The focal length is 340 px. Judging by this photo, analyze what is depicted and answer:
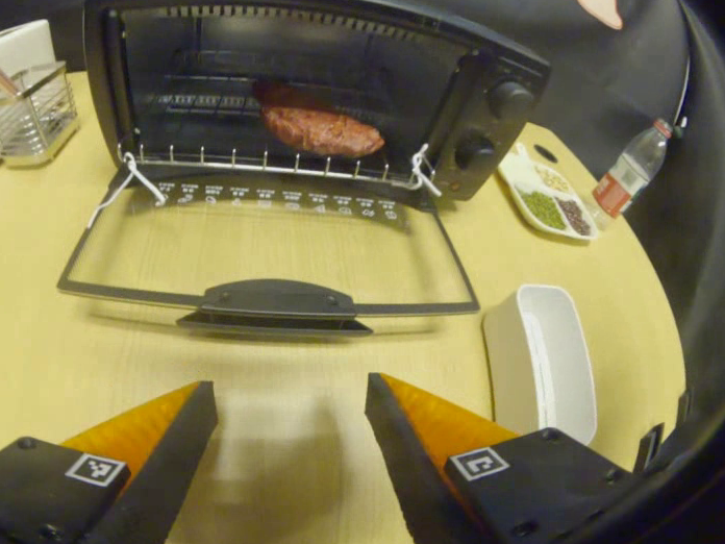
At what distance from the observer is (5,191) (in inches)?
7.26

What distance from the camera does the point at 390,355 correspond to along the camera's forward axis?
0.226m

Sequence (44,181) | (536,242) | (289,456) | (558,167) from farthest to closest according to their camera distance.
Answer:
1. (558,167)
2. (536,242)
3. (44,181)
4. (289,456)

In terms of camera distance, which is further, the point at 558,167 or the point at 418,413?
the point at 558,167

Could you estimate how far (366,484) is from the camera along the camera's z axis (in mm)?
169

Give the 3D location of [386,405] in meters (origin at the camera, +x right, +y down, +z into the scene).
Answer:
(0.013, 0.062, 0.127)

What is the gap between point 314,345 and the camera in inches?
8.44

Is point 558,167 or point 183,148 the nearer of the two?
point 183,148

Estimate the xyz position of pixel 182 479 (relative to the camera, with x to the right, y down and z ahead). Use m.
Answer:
(-0.054, 0.086, 0.082)

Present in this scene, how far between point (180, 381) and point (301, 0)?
0.273 meters

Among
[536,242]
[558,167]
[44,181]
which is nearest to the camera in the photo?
[44,181]

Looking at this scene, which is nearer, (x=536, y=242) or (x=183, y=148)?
(x=183, y=148)

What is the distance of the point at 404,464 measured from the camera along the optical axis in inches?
3.68

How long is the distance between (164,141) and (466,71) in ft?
0.865

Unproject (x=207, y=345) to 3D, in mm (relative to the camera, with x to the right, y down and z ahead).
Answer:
(-95, 56, 191)

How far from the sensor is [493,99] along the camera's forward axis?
8.23 inches

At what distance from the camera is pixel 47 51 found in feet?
0.614

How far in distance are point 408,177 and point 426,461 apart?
24.4 centimetres

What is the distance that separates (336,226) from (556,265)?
26.0 cm

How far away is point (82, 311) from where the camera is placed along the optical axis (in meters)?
0.169

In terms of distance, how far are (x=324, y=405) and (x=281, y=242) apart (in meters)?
0.142

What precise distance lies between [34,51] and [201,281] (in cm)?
42.8

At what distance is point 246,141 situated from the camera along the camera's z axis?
26.8cm
